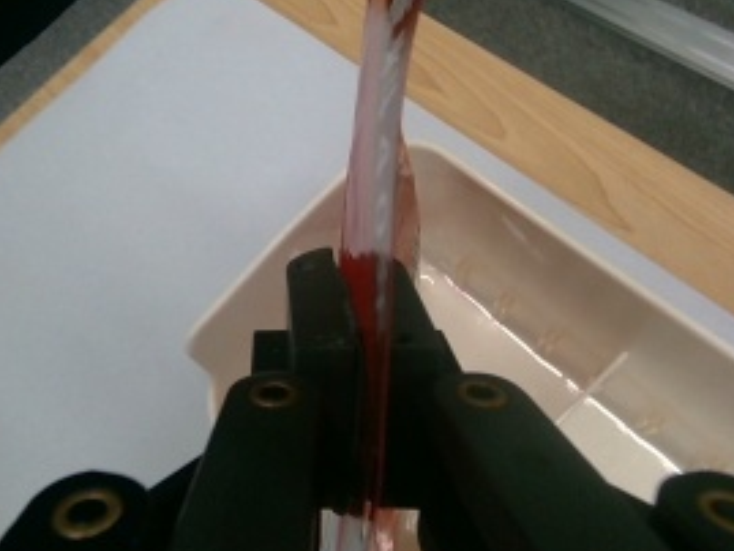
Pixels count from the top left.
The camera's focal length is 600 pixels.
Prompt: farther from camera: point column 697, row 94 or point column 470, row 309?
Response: Point column 697, row 94

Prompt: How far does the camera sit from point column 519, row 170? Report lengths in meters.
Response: Approximately 0.347 m

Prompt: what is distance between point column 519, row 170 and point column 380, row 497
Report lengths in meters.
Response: Approximately 0.293 m

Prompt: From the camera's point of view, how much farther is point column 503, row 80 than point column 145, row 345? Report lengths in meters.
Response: Approximately 0.056 m

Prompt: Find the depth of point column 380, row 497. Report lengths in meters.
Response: Approximately 0.081 m

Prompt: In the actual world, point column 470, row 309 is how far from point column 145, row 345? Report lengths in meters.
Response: Approximately 0.174 m

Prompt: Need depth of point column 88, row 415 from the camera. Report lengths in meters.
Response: Approximately 0.306 m

